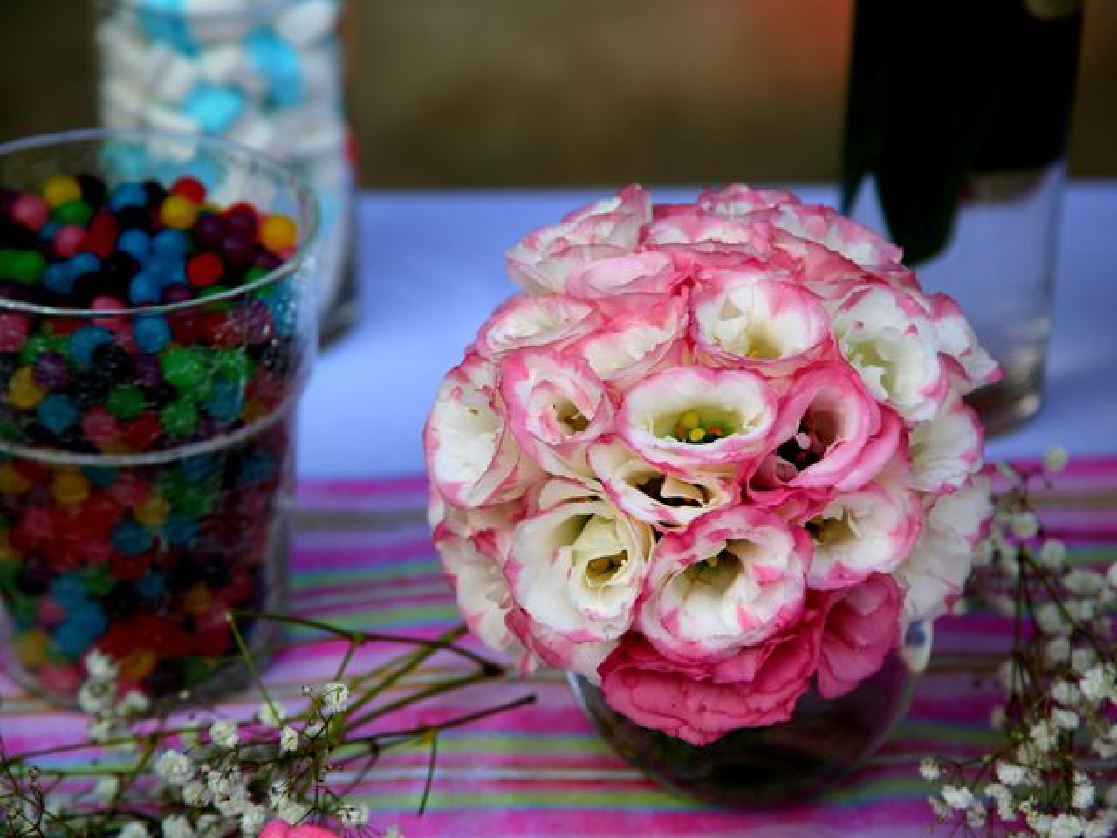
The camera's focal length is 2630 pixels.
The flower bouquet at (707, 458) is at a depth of 0.754 m.
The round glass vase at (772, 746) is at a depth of 0.835 m.
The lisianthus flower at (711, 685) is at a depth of 0.782 m.
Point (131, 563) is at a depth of 0.898 m.
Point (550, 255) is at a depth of 0.820 m.
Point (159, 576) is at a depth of 0.904 m.
